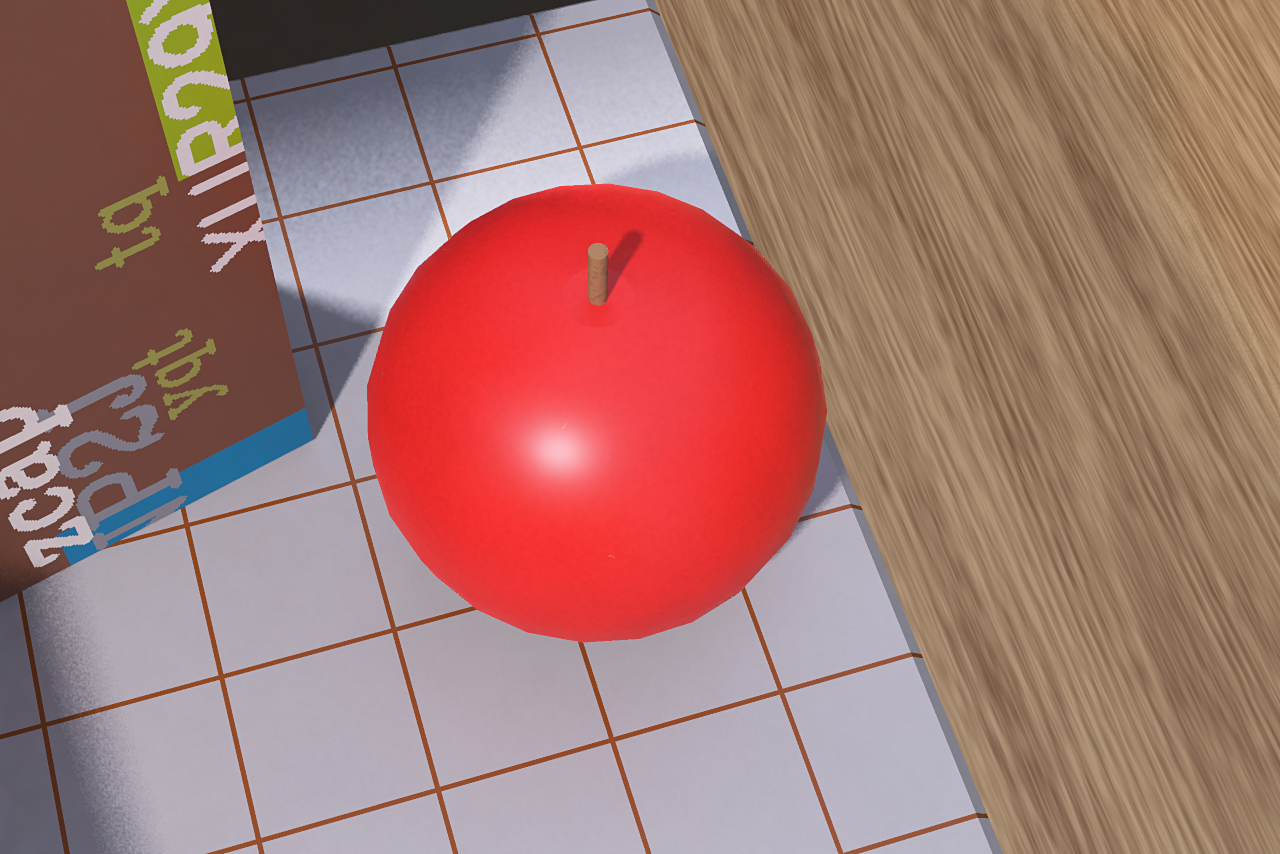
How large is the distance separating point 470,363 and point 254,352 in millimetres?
42

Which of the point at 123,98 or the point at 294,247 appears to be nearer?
the point at 123,98

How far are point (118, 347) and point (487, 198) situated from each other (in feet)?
0.283

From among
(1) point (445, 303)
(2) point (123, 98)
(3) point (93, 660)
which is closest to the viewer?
(2) point (123, 98)

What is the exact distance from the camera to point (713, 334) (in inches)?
10.21

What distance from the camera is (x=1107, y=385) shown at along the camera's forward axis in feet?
4.404

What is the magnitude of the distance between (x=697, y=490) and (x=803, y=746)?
5.3cm

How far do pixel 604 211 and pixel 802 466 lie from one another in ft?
0.139

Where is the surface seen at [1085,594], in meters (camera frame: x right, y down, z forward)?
(0.274, 0.103, 1.267)

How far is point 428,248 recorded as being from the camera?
332mm

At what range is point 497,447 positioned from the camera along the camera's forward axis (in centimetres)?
25.5

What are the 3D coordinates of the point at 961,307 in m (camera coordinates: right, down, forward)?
(0.214, -0.080, 1.370)

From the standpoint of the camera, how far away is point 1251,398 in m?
1.340

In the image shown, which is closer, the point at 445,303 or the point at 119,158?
the point at 119,158

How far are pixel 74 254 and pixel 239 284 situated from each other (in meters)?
0.028

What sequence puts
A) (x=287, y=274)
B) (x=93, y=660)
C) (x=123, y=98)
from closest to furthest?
(x=123, y=98) → (x=93, y=660) → (x=287, y=274)

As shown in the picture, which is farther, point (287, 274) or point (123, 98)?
point (287, 274)

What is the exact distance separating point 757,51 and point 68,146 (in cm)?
127.3

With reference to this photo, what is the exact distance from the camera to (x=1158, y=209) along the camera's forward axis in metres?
1.413

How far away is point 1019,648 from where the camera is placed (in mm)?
1249

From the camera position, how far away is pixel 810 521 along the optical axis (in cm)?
30.9

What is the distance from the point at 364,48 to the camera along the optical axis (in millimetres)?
429

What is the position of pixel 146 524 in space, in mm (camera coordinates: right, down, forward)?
(-73, 14, 304)
